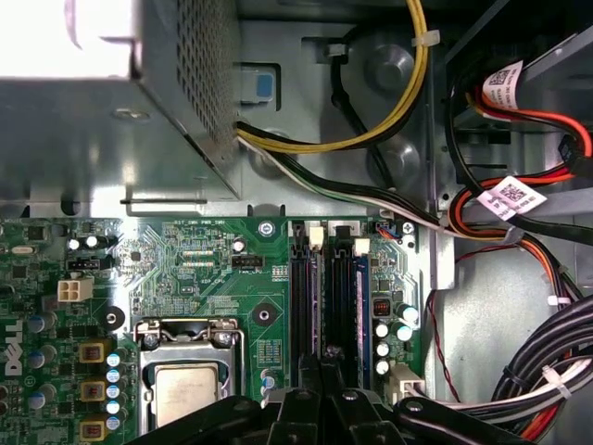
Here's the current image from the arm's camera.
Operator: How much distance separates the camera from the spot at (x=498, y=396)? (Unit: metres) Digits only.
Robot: 0.150
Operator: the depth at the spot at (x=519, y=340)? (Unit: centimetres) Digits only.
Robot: 21.0
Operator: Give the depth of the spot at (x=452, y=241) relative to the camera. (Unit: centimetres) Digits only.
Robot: 19.7
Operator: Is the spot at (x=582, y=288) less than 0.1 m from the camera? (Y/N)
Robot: N
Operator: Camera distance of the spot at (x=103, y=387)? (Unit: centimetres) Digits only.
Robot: 17.1
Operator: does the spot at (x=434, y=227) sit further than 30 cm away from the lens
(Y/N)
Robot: N
